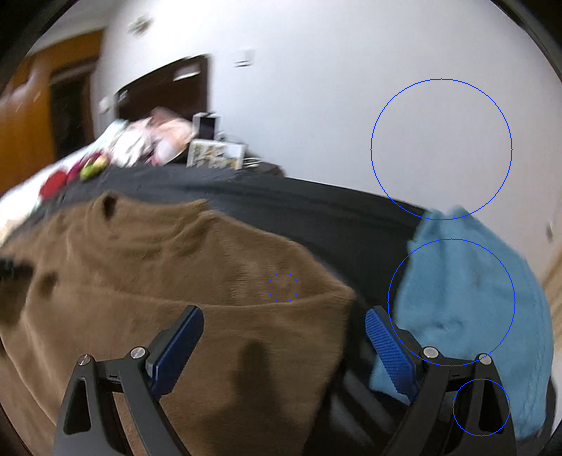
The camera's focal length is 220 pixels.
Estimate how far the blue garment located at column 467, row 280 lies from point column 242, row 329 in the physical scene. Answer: 20.3cm.
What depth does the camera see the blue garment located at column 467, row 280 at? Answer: 14.4cm.
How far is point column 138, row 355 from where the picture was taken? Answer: 6.3cm.
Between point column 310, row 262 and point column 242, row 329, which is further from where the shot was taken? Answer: Point column 310, row 262.
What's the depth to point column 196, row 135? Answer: 90.6cm.
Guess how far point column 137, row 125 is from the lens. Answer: 118.9cm.
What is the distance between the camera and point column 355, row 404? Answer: 12.2cm.
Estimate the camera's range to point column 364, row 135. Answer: 69.5cm.
